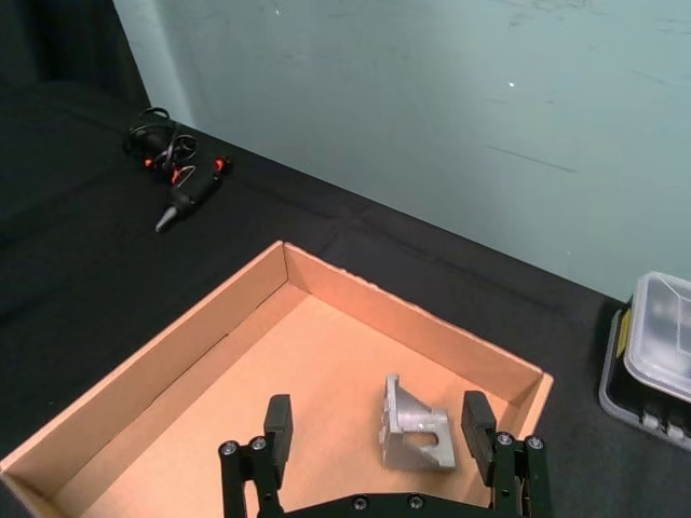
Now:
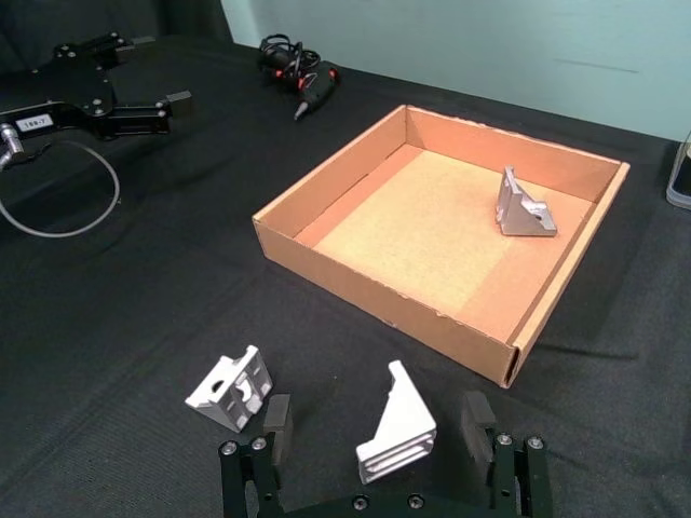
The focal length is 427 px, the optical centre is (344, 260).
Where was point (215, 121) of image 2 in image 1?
[58, 222]
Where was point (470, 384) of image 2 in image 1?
out of view
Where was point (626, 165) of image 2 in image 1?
[549, 378]
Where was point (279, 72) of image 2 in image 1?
[148, 161]
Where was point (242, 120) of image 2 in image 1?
[93, 223]
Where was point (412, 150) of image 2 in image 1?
[295, 294]
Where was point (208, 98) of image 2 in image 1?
[62, 184]
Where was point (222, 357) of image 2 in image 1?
out of view
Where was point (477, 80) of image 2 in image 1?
[409, 154]
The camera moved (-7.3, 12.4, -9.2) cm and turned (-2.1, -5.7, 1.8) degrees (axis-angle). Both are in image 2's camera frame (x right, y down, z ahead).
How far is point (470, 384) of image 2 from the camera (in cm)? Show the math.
In image 1: out of view, so can't triangulate
Estimated depth ≈ 24.6 cm
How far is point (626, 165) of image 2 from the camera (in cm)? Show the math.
In image 1: (549, 378)
Lens distortion: small
Corrected for the turn = (549, 378) rotated by (2.1, 5.7, -1.8) degrees = (605, 360)
Parallax in y = 360 - 165 = 195 px
Pixels from centre = 360 - 260 = 100 px
Depth = (focal length × move down - pixels from centre × move ahead) / parallax = (427 × 12.4 - 100 × (-9.2)) / 195 = (5294.8 - (-920)) / 195 = 6214.8 / 195 = 31.9 cm
